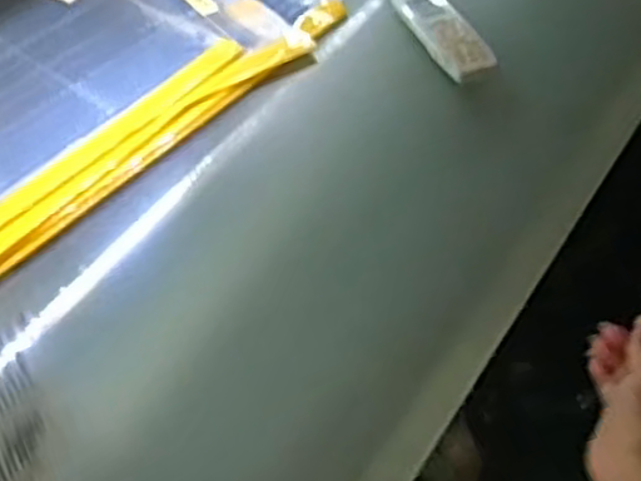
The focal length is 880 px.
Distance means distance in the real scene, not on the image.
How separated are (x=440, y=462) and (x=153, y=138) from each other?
1.282 ft

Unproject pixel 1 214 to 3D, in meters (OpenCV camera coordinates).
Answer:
(-0.275, -0.022, 0.738)

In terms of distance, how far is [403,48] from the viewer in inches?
35.62

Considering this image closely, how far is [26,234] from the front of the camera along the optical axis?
28.71 inches

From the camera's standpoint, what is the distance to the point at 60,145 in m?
0.80

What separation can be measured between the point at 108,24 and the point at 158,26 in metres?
0.06

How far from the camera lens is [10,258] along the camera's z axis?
0.72 metres

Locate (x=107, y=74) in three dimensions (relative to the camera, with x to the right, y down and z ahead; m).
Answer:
(-0.217, -0.168, 0.868)

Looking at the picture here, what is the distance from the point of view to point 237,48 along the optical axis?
901 millimetres

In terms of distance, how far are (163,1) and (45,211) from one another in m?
0.33

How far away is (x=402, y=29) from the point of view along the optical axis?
0.93 metres

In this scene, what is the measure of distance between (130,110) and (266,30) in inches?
7.29

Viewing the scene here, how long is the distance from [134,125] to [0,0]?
30.2 centimetres

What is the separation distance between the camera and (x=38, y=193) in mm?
756

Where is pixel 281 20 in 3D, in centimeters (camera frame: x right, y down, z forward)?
(-4.3, -23.8, 93.7)

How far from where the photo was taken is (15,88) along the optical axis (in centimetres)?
85.9

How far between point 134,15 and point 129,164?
23.4 centimetres

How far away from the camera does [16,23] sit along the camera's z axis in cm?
93.7
